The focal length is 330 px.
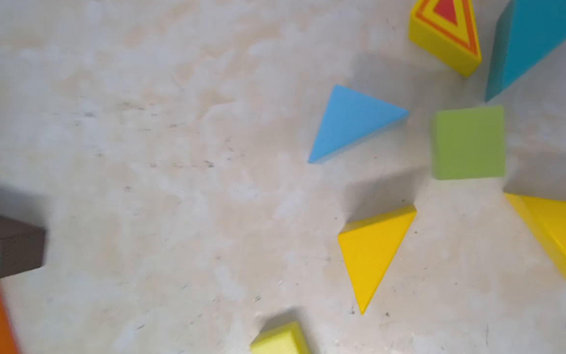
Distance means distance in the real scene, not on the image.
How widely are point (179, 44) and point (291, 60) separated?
0.235ft

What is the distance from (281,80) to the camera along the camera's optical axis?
19.4 cm

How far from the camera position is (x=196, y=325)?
0.222 m

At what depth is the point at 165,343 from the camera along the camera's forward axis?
0.230 metres

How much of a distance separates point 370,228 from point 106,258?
0.603 ft

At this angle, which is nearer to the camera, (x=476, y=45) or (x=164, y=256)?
(x=476, y=45)

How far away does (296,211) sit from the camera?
0.195 meters

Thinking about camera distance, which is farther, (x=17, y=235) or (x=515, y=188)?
(x=17, y=235)

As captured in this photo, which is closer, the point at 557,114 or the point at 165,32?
the point at 557,114

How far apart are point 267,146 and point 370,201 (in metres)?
0.068

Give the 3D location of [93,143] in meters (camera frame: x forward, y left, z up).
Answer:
(0.239, 0.121, 0.020)

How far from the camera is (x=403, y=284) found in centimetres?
17.6

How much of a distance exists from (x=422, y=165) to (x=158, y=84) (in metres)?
0.167

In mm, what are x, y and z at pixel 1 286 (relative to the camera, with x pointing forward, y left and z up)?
(274, 202, -75)

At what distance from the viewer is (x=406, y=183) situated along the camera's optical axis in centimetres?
17.3

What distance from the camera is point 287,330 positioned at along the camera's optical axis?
0.190 metres

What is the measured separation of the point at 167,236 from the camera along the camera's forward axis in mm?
225

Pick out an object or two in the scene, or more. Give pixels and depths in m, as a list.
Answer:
- yellow triangle [373,254]: 0.155 m
- green cube [468,141]: 0.135 m
